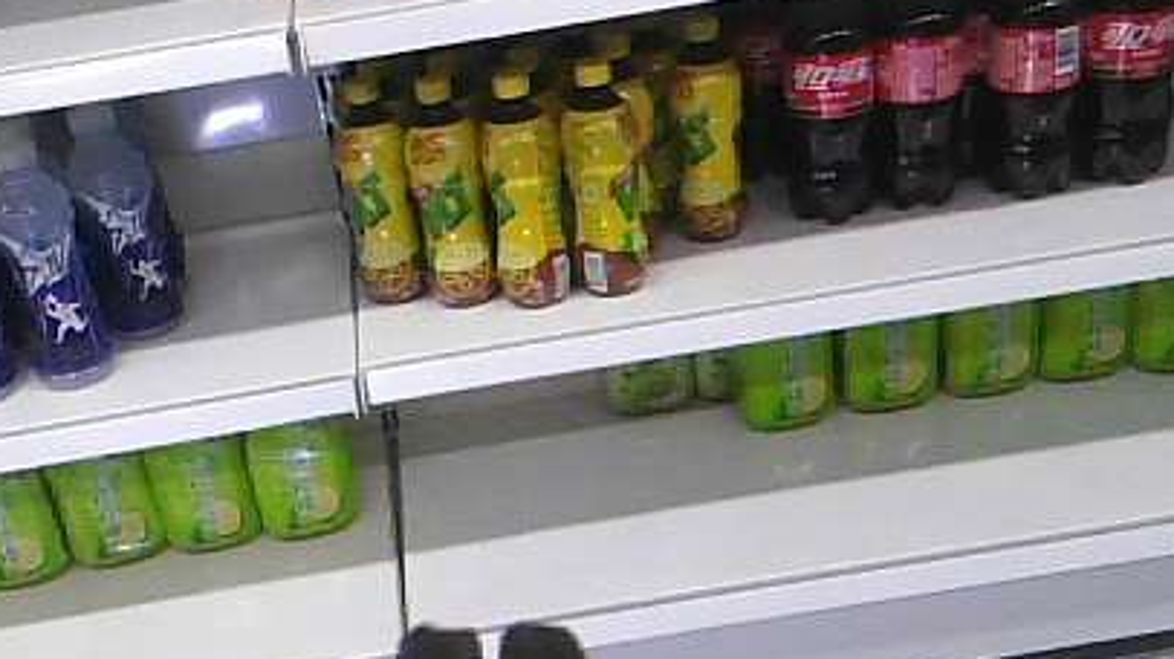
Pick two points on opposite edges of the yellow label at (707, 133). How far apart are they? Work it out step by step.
Actual size ≈ 12.4 cm
Endpoints: (707, 67), (707, 203)
Apparent size = 203 − 67 = 136 px
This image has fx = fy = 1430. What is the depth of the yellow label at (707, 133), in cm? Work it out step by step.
Distance from the camera = focal length × actual size / apparent size = 1430 × 12.4 / 136 = 130.4 cm
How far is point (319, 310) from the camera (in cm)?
132.6
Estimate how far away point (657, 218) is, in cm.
133.5
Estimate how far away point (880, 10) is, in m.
1.273
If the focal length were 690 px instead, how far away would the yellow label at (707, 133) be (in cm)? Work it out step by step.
Distance from the camera = focal length × actual size / apparent size = 690 × 12.4 / 136 = 62.9 cm
